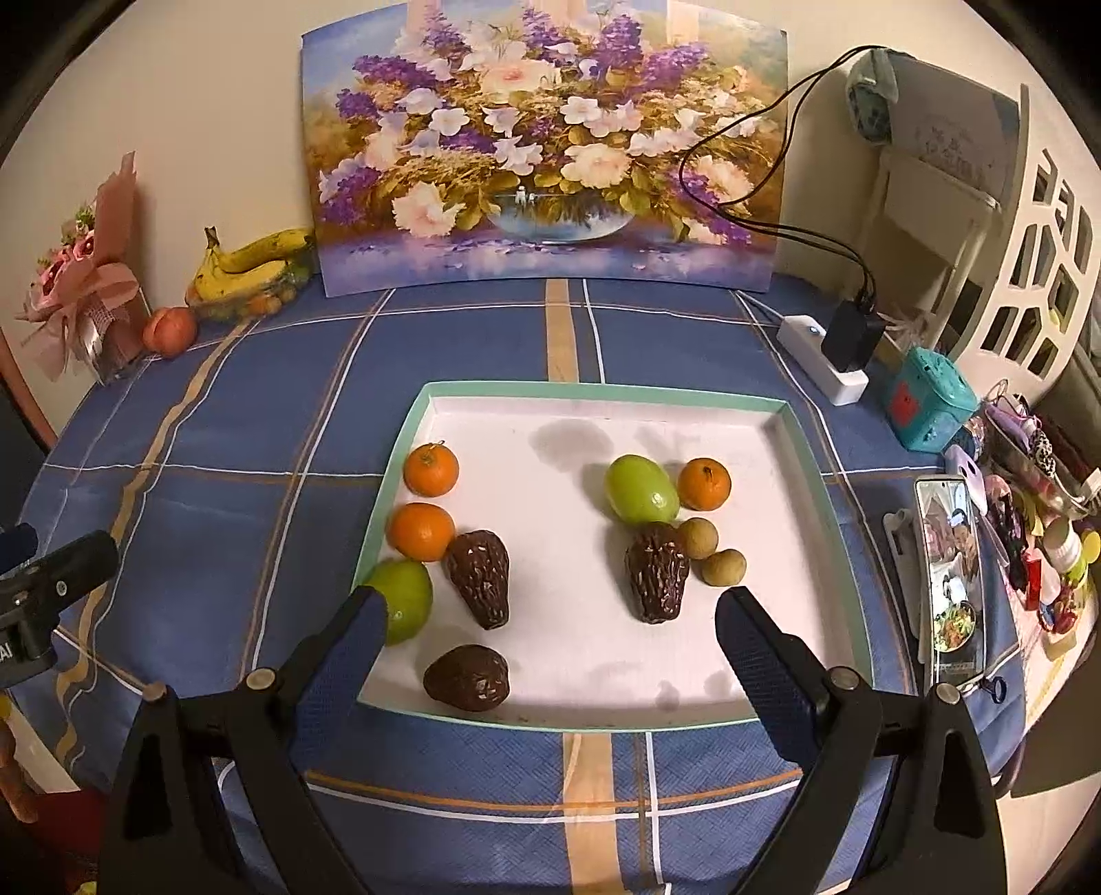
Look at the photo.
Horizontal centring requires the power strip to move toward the left.
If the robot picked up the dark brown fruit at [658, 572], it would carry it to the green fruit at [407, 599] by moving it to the left in the frame.
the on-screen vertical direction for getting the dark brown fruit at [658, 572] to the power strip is up
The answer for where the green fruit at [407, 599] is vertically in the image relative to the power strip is down.
